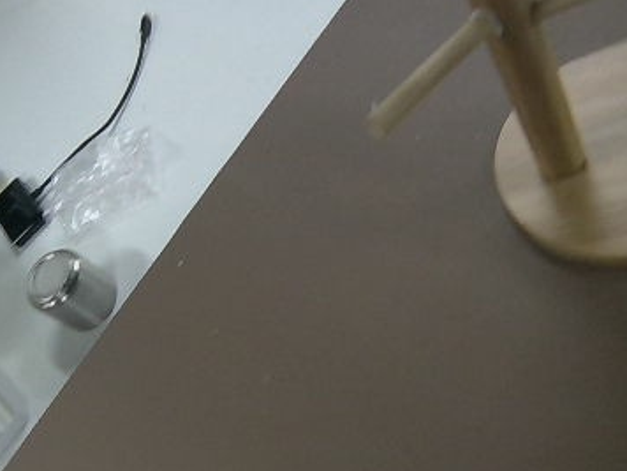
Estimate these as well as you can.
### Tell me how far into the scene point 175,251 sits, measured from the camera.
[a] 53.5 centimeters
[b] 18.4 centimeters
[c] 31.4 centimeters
a

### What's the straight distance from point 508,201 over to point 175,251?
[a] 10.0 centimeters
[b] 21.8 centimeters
b

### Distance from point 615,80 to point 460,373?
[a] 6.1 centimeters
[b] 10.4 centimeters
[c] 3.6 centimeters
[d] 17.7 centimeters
d

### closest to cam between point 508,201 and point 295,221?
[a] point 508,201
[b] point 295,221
a

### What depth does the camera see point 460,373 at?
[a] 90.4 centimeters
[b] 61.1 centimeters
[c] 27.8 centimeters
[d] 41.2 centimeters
d

